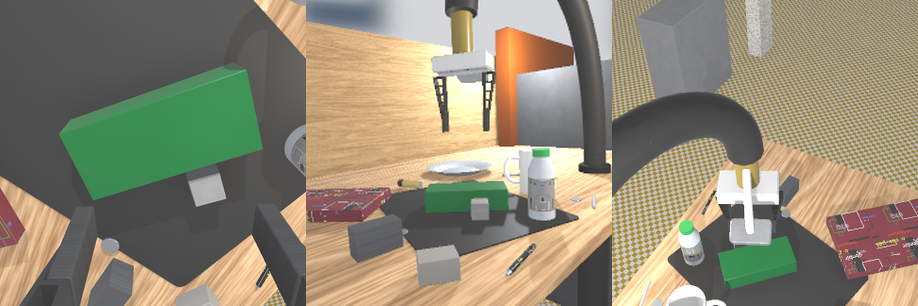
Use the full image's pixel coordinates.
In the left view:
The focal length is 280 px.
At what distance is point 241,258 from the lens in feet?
1.156

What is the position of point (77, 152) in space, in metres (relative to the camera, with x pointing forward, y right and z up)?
(0.242, -0.065, 0.000)

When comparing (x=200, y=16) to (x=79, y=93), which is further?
(x=79, y=93)

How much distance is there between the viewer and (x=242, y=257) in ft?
1.153

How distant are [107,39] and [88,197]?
0.544 ft

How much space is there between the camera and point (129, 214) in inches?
12.61

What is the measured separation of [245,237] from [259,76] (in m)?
0.188

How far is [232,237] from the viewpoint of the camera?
0.335 meters

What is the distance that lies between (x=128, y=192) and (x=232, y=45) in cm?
17.8

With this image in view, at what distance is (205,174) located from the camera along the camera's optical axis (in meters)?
0.269

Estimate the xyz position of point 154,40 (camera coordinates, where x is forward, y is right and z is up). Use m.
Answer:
(0.243, 0.001, 0.097)

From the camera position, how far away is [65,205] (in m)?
0.315

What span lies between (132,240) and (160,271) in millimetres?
63

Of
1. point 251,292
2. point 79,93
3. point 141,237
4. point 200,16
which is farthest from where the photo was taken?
point 251,292

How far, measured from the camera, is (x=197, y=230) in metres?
0.330

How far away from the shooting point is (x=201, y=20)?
23.7 cm

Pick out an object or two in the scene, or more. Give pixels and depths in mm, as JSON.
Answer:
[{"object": "block", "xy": [206, 185], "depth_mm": 269}, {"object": "box", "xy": [164, 132], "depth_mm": 234}, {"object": "coin", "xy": [110, 245], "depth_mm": 337}]
